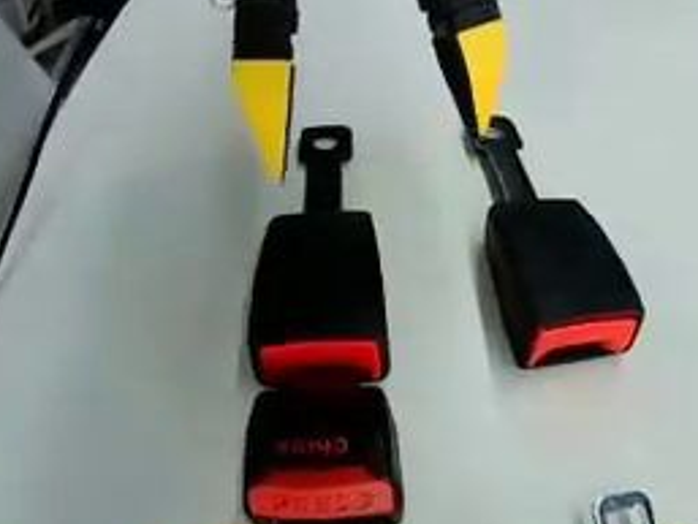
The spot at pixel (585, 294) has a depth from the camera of 8.0 in.
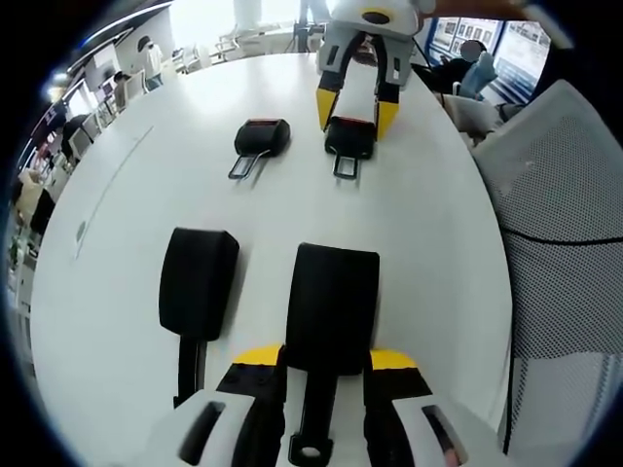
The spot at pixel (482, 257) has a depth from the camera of 6.0 in.
